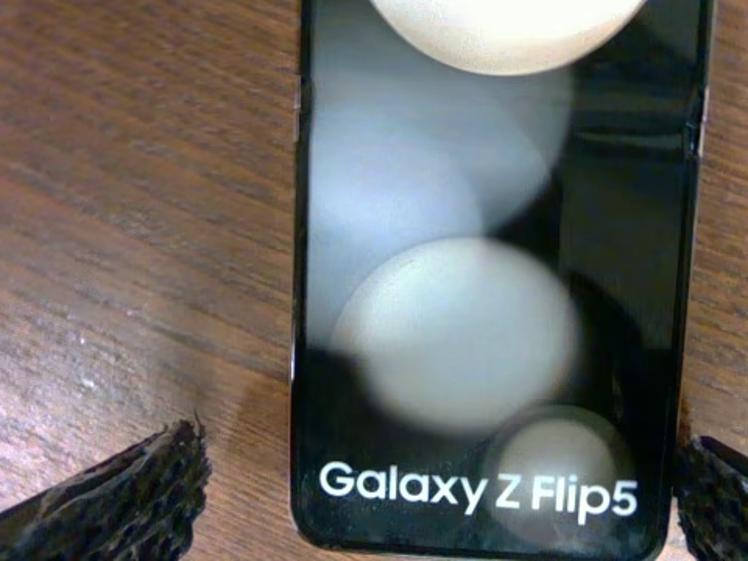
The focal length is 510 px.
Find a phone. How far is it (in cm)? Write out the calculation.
Location: (499, 162)
Edges: (295, 273), (688, 281)
Span in pixels = sqrt((688 - 295)^2 + (281 - 273)^2) = 393 px
True span: about 6.9 cm
Depth = focal length * true span / span in pixels = 510 * 6.9 / 393 = 9.0 cm
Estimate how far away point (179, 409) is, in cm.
10.5
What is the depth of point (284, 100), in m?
0.098
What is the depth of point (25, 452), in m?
0.107
